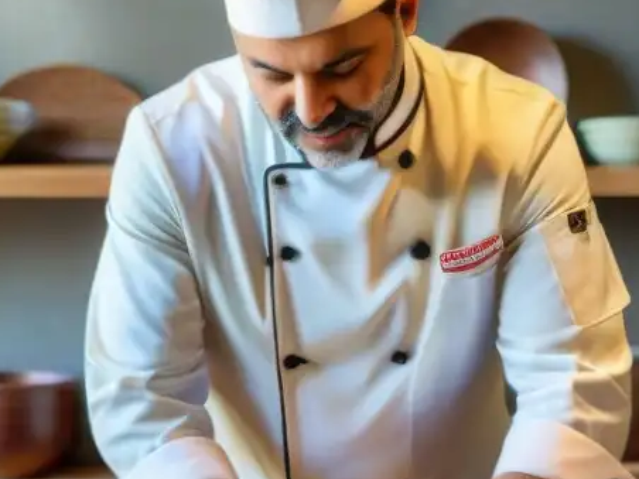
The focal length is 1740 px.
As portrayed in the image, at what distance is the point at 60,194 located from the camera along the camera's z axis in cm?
349

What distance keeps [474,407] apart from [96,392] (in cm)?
55

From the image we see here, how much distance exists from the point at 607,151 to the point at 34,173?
1.15 meters

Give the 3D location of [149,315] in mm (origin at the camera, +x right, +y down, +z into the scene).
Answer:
(-223, 100, 2285)

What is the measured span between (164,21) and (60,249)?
0.55 m

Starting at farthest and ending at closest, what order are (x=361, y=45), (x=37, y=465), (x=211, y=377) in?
1. (x=37, y=465)
2. (x=211, y=377)
3. (x=361, y=45)

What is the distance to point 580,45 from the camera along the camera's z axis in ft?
12.4

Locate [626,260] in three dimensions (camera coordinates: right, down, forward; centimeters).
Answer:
(67, 5, 381)

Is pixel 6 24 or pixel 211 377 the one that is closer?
pixel 211 377

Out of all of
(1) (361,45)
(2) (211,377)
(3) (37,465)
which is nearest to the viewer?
(1) (361,45)

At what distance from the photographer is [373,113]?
213 cm

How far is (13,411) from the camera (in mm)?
3503

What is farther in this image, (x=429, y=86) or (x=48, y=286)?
(x=48, y=286)

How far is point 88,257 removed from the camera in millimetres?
3881

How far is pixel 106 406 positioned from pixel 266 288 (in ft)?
0.91

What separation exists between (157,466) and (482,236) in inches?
20.7

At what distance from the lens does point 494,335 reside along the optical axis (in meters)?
2.39

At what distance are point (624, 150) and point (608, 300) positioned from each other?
50.2 inches

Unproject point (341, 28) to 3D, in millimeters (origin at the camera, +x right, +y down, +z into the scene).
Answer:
(26, -245, 2037)

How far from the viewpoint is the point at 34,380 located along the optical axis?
3735mm

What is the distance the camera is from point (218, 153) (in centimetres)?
233

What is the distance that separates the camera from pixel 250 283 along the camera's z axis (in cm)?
236

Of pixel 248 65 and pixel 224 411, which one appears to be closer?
pixel 248 65
